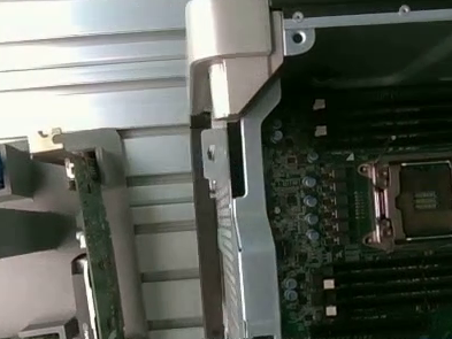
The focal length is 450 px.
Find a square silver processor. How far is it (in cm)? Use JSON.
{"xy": [424, 192], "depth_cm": 35.3}
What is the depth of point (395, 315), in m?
0.354
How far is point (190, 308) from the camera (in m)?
0.371
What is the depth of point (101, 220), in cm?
32.9
